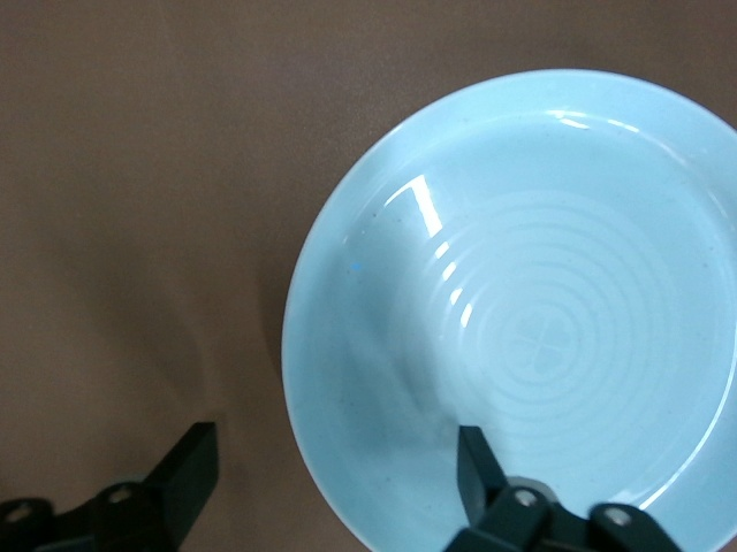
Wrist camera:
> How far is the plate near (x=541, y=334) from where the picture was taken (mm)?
Roughly 163 millimeters.
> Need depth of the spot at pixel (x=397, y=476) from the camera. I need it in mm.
The spot at pixel (x=397, y=476) sits about 164 millimeters away.
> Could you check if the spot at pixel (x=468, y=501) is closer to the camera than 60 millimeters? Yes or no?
no
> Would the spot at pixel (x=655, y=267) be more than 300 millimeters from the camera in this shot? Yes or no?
no
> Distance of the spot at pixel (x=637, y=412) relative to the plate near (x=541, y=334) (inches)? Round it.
Looks like 2 inches.
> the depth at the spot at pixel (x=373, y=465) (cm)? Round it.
That's 16 centimeters.
